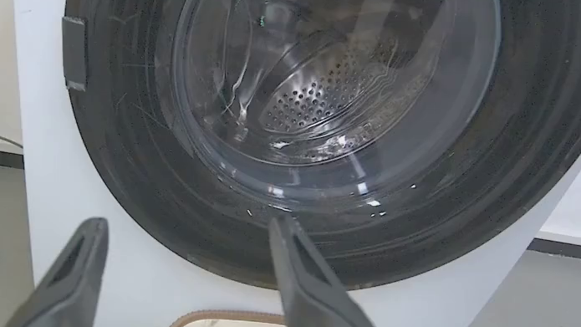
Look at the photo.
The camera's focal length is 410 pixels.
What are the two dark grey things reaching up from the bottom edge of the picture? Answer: Your gripper's fingers
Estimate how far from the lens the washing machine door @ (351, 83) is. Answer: Approx. 48.2 centimetres
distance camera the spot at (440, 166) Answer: Approx. 47.8 centimetres
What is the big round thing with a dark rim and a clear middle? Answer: A washing machine door
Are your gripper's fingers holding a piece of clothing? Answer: No, there is nothing between your fingers.
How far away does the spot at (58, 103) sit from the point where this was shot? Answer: Approx. 39.4 centimetres
